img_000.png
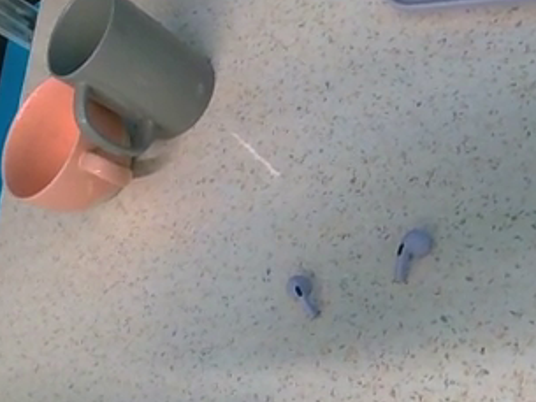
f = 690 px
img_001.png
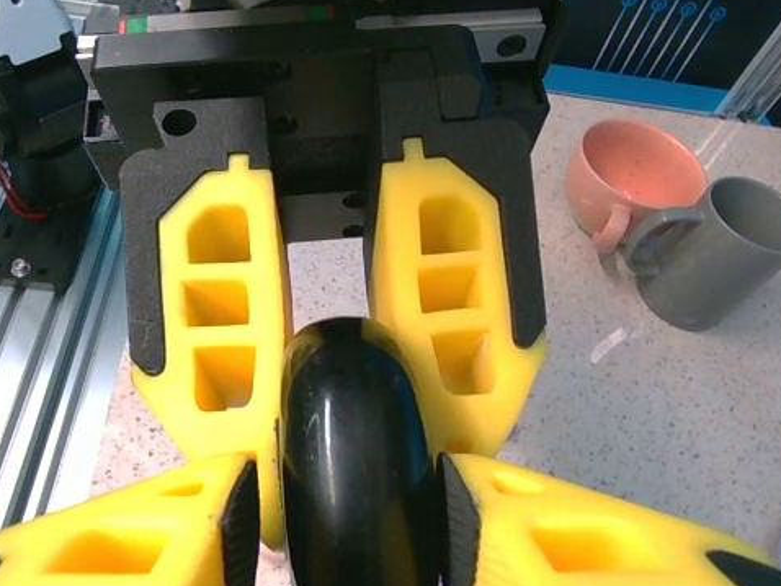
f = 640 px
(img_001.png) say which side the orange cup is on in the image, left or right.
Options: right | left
right
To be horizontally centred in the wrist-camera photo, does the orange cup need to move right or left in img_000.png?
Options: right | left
right
